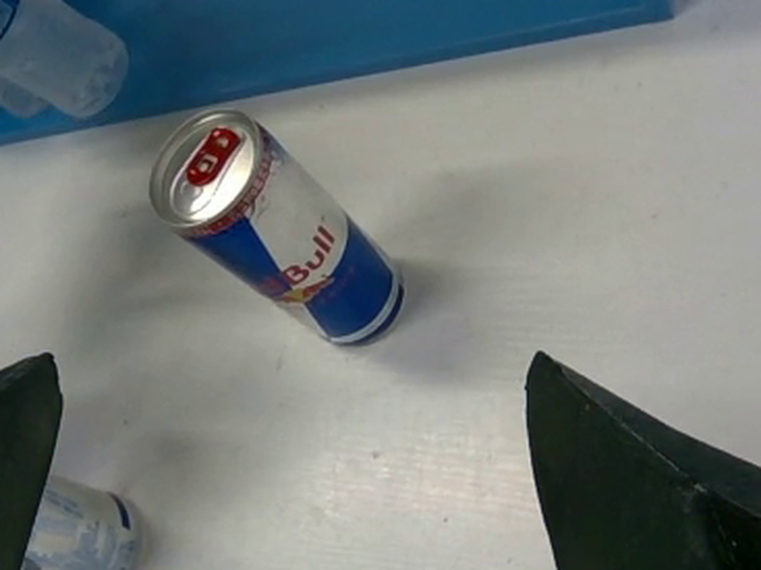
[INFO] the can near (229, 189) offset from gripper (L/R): 2.8 centimetres left
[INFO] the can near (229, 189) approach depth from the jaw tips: 13.5 centimetres
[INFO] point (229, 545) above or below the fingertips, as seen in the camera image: below
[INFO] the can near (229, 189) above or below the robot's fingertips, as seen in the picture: above
